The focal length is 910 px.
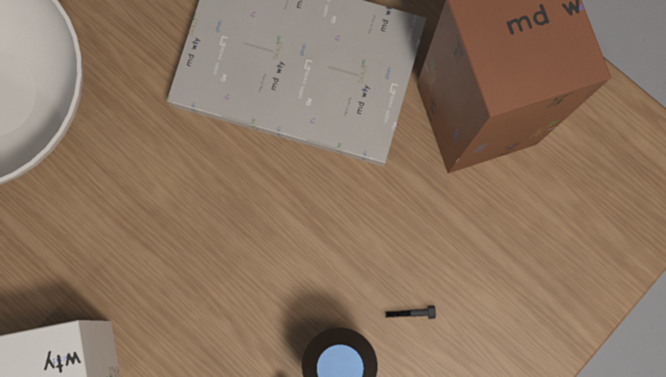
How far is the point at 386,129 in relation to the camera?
2.384 ft

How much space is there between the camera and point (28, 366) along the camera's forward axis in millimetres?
621

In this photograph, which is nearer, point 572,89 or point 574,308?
point 572,89

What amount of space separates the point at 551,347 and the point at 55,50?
46.0cm

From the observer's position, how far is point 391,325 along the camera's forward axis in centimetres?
72.1

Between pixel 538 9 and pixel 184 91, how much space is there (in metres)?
0.304

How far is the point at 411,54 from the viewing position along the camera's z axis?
0.736 meters

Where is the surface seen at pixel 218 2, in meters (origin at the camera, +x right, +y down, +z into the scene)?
(-0.093, -0.151, 0.743)

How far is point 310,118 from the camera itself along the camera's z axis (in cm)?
72.8

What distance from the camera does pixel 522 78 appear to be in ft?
1.779

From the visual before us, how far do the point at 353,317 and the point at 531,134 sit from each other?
198mm

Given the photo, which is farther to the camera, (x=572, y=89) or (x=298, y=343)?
(x=298, y=343)

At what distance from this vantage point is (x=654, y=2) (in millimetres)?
1543

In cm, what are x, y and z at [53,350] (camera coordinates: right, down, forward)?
(-19.1, 11.0, 62.3)

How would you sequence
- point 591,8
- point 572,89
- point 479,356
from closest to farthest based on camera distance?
point 572,89 < point 479,356 < point 591,8

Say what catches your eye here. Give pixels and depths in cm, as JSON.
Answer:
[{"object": "box", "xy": [506, 75], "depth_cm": 54.3}]

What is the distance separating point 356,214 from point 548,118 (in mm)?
182

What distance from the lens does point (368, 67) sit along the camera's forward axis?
0.735m
